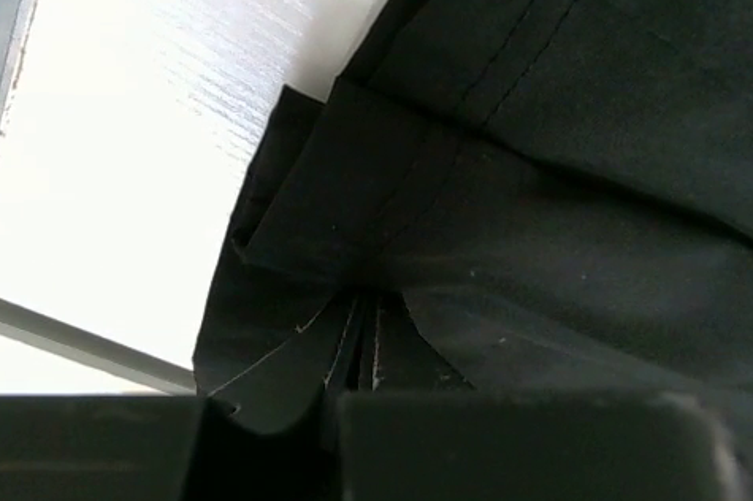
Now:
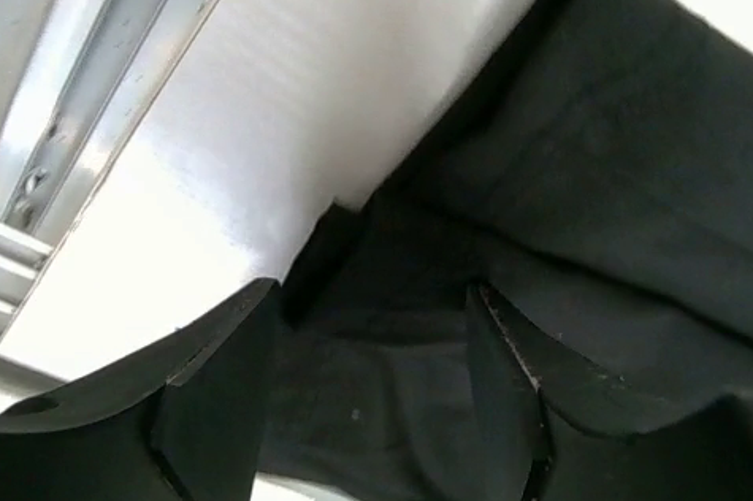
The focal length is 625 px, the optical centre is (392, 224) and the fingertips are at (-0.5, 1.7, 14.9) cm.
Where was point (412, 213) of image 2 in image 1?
[384, 107]
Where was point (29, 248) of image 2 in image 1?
out of view
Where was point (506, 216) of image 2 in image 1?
[504, 112]
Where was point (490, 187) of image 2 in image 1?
[483, 68]
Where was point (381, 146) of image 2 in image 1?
[354, 6]
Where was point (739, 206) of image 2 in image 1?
out of view
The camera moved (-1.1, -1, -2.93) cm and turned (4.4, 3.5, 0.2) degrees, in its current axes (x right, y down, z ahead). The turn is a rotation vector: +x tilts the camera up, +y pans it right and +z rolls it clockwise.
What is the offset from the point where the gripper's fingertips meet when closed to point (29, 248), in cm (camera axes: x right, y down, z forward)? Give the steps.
In image 1: out of view, so can't triangulate
Depth ~ 20.0 cm
Right of the camera ~ -11.8 cm
Down from the camera ~ 0.8 cm
From the fingertips = (right, down, depth) - fingertips = (-11.8, 0.8, 20.0) - (-0.5, 1.7, 14.9) = (-11.3, -0.9, 5.1) cm
Is that point where the fingertips would close? no
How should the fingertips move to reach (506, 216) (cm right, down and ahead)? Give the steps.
In image 1: (504, 112)
Lens distortion: small
With the camera's turn undone = (504, 112) rotated by (-4.4, -3.5, -0.2) degrees = (464, 161)
Shift in y = 161 - 216 = -55 px
Pixels from centre = 161 - 224 = -63 px
Depth = (focal length * move down - pixels from centre * move ahead) / shift = (625 * (-1) - (-63) * (-2.93)) / (-55) = (-625 - 184.59) / (-55) = -809.59 / (-55) = 14.7 cm
Right of the camera = (x - centre x) * depth / focal length = (506 - 392) * 14.7 / 625 = 2.7 cm
Down from the camera = (y - centre y) * depth / focal length = (216 - 224) * 14.7 / 625 = -0.2 cm
From the fingertips = (right, down, depth) - fingertips = (2.7, -0.2, 14.7) - (-0.5, 1.7, 14.9) = (3.2, -1.9, -0.2) cm
Is that point where the fingertips would close? maybe
